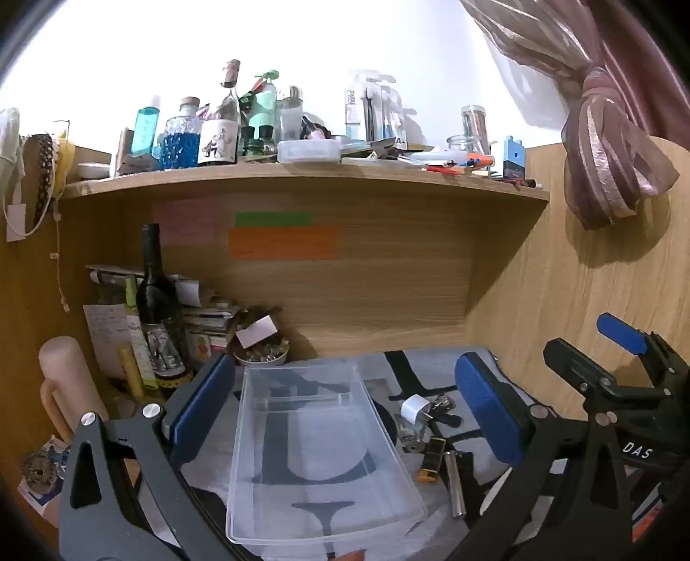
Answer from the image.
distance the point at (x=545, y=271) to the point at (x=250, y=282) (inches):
21.1
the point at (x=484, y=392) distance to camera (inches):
3.2
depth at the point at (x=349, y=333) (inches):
21.8
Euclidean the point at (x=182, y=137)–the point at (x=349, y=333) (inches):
18.7
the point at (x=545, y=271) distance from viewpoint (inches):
13.5
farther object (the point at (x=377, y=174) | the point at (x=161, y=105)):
point at (x=161, y=105)
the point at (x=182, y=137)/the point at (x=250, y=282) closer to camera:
point at (x=182, y=137)
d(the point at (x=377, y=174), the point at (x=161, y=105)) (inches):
20.4
